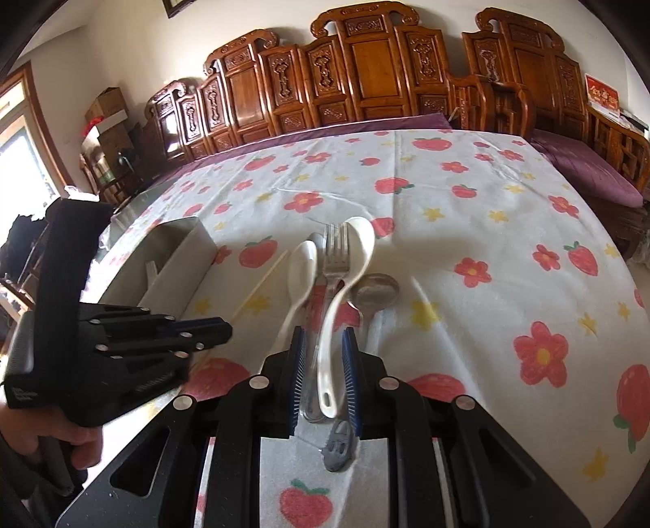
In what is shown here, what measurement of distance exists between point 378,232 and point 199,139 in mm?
1611

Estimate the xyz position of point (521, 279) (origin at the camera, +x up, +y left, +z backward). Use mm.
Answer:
(-5, -180, -174)

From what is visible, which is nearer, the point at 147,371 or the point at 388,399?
the point at 388,399

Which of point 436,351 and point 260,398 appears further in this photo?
point 436,351

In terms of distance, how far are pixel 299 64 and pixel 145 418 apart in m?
1.41

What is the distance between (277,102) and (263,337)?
1.31 meters

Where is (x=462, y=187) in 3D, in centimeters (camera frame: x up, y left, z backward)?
(11.7, -18.8, -28.7)

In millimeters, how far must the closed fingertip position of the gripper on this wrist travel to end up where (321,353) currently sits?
34

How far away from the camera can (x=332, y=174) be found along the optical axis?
0.39 meters

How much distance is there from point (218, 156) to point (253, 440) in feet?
4.83

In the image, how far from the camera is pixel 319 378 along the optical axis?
0.15 metres

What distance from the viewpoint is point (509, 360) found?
0.445ft

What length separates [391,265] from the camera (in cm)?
22.6

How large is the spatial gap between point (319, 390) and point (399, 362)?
0.193 ft

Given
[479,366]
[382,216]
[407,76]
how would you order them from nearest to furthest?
[479,366]
[382,216]
[407,76]

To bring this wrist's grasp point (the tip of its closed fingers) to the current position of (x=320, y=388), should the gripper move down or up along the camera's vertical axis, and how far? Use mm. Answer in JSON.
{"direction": "down", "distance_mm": 39}

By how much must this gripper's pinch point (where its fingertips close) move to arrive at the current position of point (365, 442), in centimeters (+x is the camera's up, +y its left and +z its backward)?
(-7.0, -2.5, -0.1)

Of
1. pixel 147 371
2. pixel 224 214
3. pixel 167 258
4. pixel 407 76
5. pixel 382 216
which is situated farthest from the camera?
pixel 407 76

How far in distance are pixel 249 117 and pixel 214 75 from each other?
1.339 ft

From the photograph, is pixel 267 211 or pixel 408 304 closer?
pixel 408 304

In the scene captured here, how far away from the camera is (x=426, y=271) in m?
0.21

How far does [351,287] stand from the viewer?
0.662ft

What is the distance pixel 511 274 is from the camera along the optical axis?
0.18m

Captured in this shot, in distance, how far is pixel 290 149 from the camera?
54.7 centimetres

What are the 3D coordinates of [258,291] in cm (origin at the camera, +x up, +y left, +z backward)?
(-1.7, 6.5, -24.5)

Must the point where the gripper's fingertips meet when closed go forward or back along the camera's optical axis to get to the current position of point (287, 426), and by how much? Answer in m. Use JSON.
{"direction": "back", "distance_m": 0.062}

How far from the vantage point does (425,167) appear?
1.122 feet
